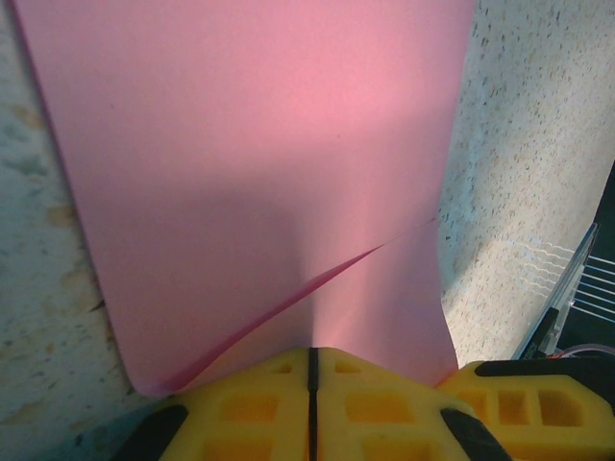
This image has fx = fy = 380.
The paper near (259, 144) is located 6 centimetres from the end effector's fingertips.
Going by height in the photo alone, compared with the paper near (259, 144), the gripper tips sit lower.
